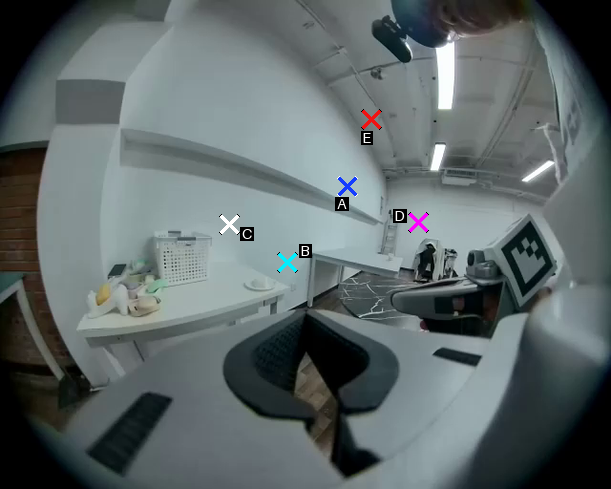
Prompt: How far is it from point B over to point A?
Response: 144 centimeters

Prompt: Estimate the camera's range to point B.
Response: 149 centimeters

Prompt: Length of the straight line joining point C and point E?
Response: 296 centimeters

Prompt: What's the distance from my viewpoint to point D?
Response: 391 centimeters

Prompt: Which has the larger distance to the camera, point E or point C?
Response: Point E

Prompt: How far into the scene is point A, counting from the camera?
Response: 205 centimeters

